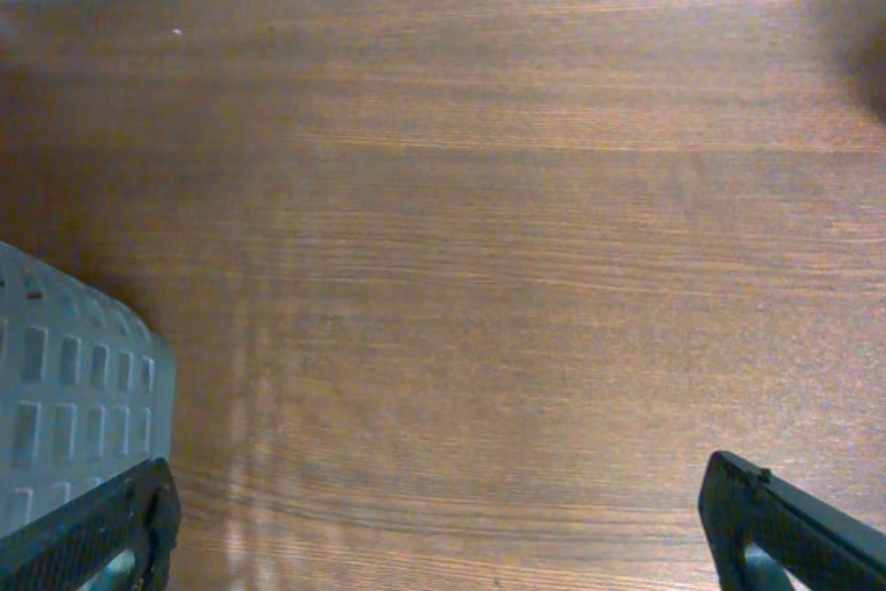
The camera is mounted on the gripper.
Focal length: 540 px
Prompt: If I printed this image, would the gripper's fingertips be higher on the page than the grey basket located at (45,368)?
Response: No.

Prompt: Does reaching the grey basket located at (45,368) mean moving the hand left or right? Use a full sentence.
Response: To line up with the grey basket, the gripper must shift left.

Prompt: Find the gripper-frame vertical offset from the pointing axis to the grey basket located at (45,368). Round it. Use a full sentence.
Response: The up/down offset of the grey basket located at (45,368) from the tool axis, in the gripper's frame, is 6cm down.

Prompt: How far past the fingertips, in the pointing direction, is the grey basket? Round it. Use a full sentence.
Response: The forward distance from the fingertips along the gripper's axis to the grey basket is 13cm.

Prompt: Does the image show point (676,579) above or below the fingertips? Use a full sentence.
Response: In the image, point (676,579) is below the fingertips.

